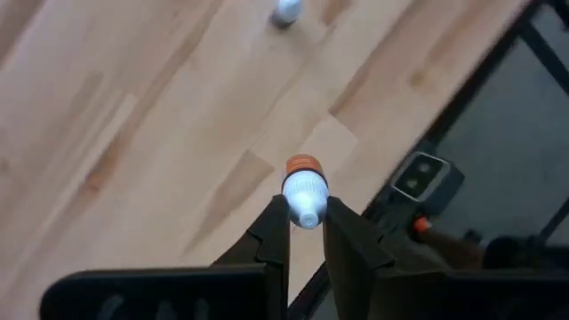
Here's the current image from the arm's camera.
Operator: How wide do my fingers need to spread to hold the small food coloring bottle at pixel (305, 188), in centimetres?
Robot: 1.7 cm.
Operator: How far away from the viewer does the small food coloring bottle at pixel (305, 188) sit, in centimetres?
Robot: 10.4 cm.
